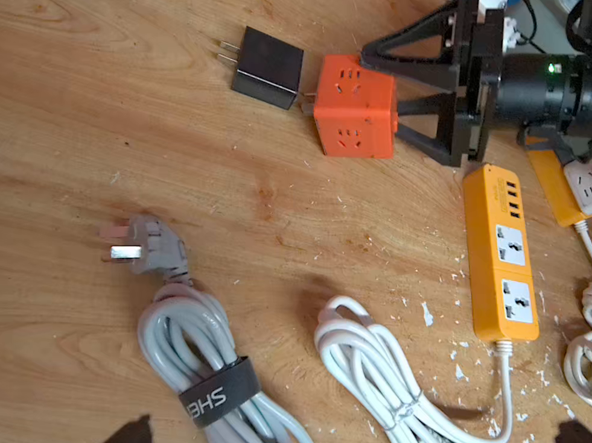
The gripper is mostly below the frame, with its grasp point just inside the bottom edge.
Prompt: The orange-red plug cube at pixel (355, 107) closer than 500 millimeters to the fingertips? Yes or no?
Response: yes

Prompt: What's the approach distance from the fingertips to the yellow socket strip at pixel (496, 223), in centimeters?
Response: 27.1

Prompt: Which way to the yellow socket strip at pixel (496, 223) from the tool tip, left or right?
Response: right

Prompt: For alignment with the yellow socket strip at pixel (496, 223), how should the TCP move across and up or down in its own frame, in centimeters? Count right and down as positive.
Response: (13.9, 9.3)

